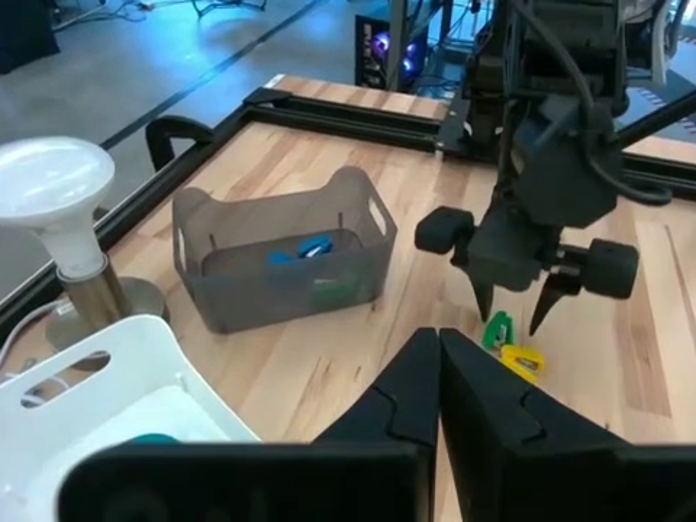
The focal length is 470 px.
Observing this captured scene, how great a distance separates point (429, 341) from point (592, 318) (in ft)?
1.42

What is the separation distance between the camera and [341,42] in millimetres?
3524

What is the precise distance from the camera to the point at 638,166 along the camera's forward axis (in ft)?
2.13

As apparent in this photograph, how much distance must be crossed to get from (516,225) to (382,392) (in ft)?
0.98

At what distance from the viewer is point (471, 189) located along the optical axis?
24.90 inches

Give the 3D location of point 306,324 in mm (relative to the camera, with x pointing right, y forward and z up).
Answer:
(-39, 460, -61)

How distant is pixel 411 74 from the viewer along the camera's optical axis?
245.1 cm

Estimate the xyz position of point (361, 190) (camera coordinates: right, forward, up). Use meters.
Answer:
(0.016, 0.510, 0.076)

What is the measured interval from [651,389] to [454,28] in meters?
3.16

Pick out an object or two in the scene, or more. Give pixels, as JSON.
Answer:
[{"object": "grey bin", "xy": [282, 260]}]

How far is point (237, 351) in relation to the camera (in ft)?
1.43

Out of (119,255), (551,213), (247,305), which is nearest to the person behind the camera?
(551,213)

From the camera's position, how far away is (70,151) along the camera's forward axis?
14.28 inches

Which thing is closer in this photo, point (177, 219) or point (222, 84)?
point (177, 219)

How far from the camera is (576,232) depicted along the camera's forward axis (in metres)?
0.56

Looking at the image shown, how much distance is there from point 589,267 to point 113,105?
297.2 centimetres

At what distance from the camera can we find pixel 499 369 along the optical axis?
0.261 feet

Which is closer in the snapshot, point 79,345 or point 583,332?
point 79,345
